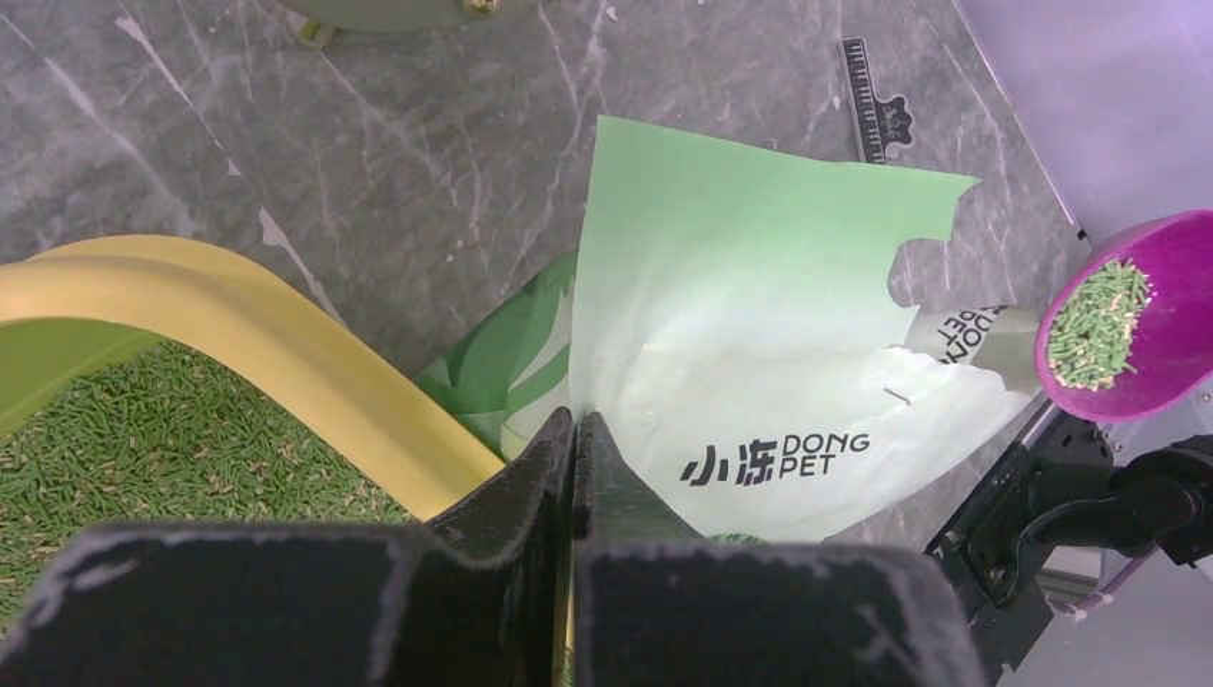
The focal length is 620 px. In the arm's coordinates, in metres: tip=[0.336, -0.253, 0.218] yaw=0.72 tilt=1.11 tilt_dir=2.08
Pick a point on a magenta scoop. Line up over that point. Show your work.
Magenta scoop: pixel (1165, 244)
Spot straight below the gripper: (479, 436)
Offset right in the picture ≈ 0.225 m
Offset up in the picture ≈ 0.070 m
Picture right, in the arm's axes = (cos(yaw), sin(yaw)) = (cos(0.72), sin(0.72)) = (0.752, 0.659)
Picture up, in the arm's axes = (-sin(yaw), cos(yaw)) = (-0.659, 0.752)
Move = offset right × picture right + offset up × picture up = 0.225 × (0.752, 0.659) + 0.070 × (-0.659, 0.752) = (0.123, 0.201) m
Target = tip + move = (0.336, -0.253) + (0.123, 0.201) = (0.459, -0.052) m
Distance to move = √(0.123² + 0.201²) = 0.236 m
Lined up already (within 0.02 m)? 0.236 ≥ 0.02, so no
